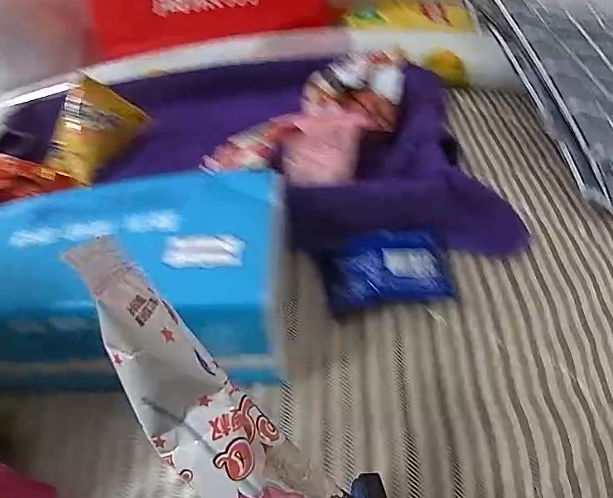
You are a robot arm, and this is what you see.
Guess how far the spot at column 125, row 17 is from the lens.
442 millimetres.
What's the camera depth reading for the spot at column 256, row 429?
101 millimetres.
What's the camera's distance to the spot at column 575, row 73?
326 millimetres.
Compute the norm of the vector from the spot at column 543, row 180 to the spot at column 341, row 146.
142 millimetres.
ok so the spot at column 543, row 180 and the spot at column 456, row 266, which one is further away from the camera in this shot
The spot at column 543, row 180.
